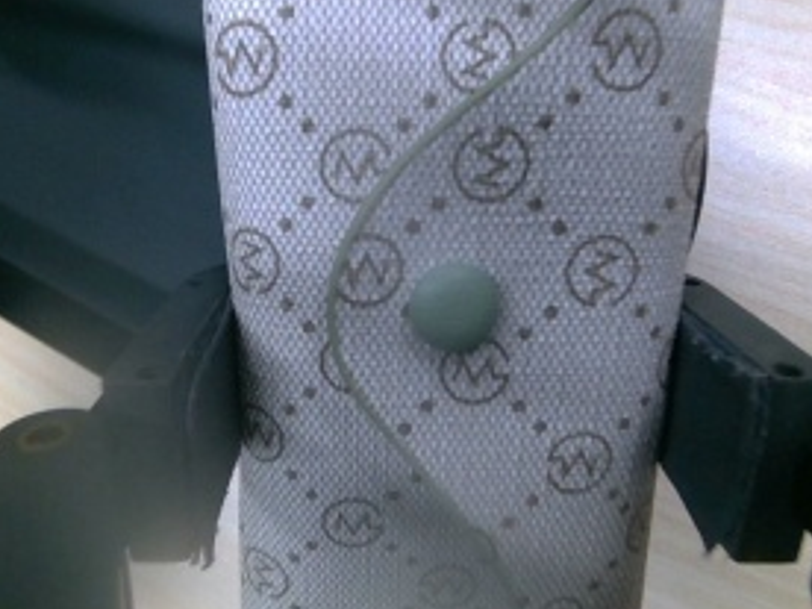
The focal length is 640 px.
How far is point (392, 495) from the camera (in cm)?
8.0
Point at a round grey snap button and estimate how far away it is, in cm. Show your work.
Pixel: (454, 301)
Opposite edges: (454, 263), (454, 351)
Size in the image = 351 - 263 = 88 px
Actual size ≈ 1.0 cm
Distance = focal length × actual size / size in the image = 640 × 1.0 / 88 = 7.3 cm
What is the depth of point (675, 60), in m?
0.065
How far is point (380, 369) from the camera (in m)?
0.075
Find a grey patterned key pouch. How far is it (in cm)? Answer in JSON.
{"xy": [463, 80], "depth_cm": 6.5}
